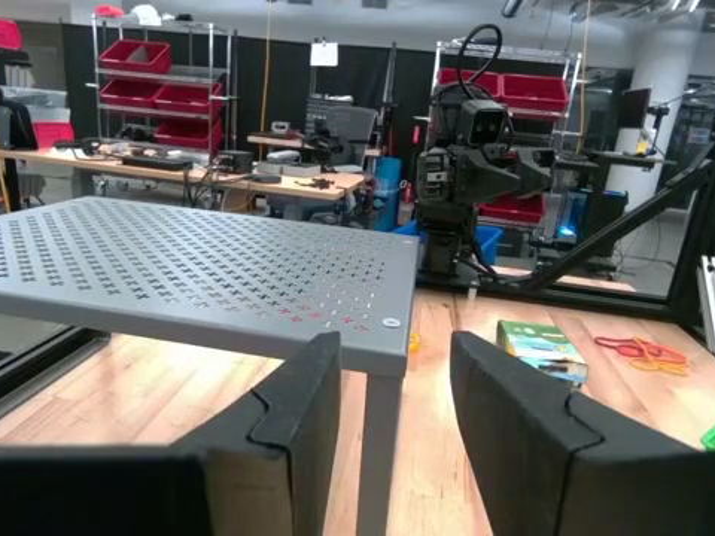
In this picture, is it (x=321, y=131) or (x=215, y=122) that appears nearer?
(x=321, y=131)

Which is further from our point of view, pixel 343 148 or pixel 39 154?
pixel 343 148

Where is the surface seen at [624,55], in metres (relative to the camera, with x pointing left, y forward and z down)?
(-2.470, 4.453, -1.963)

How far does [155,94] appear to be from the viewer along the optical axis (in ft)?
14.33

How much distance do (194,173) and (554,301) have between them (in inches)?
67.88

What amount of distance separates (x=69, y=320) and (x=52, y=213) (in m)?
0.20

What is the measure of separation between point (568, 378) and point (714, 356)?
0.888 ft

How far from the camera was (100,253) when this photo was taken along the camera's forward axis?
30.2 cm

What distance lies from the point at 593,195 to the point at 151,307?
413.1 centimetres

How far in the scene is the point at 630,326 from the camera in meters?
0.69

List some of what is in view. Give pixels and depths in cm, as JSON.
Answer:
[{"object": "grey box", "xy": [172, 268], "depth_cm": 29.0}]

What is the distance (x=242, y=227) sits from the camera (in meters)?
0.40

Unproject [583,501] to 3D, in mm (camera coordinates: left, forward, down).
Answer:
(-26, 56, 27)

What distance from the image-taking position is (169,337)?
22.5 cm

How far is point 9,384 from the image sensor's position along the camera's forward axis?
401 millimetres

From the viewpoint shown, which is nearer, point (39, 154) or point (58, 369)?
point (58, 369)

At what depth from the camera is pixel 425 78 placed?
14.371ft

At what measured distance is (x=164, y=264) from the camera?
294mm
